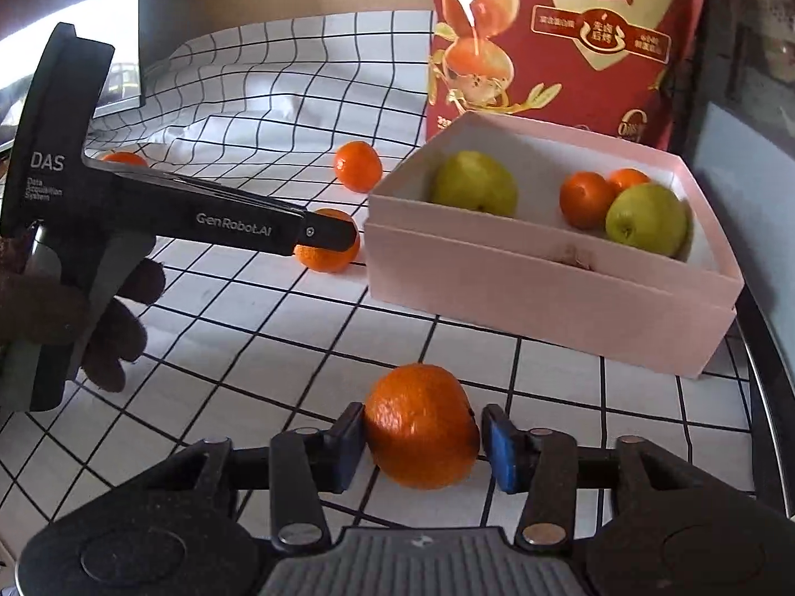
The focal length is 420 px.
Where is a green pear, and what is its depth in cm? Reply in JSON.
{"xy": [468, 180], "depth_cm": 26.1}
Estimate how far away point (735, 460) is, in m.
0.157
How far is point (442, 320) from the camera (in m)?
0.235
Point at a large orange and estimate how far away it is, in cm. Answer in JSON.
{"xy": [422, 432], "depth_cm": 11.6}
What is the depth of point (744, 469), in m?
0.152
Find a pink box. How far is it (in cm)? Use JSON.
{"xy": [527, 275], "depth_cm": 19.7}
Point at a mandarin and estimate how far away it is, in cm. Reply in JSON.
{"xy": [357, 162], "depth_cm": 33.1}
